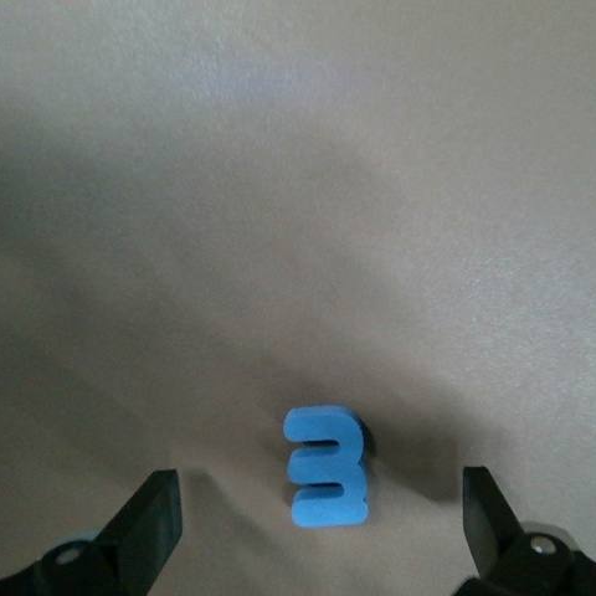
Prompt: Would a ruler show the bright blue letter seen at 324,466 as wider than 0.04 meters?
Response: No.

